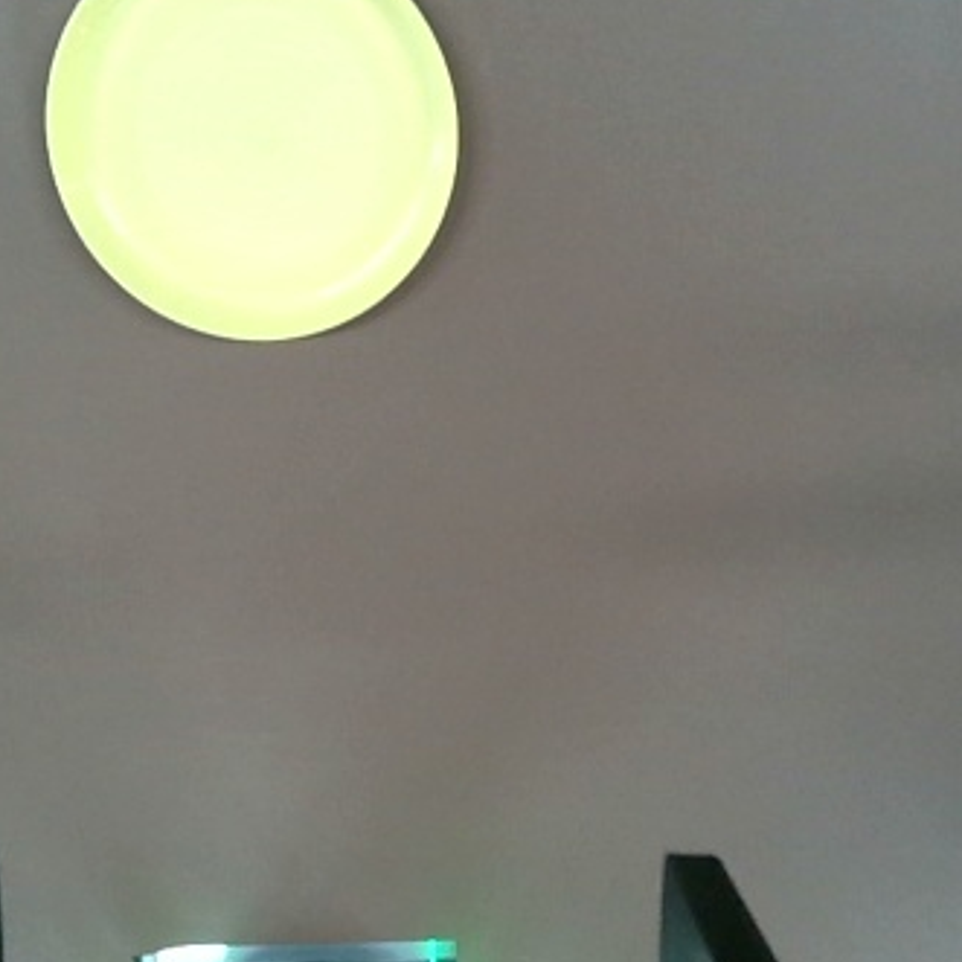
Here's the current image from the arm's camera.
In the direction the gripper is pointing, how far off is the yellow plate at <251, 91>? Still 14.7 in.
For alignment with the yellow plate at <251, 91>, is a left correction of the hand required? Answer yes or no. yes
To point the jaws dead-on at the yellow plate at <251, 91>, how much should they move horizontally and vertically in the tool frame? Move the gripper 2.4 in left and 7.5 in up.
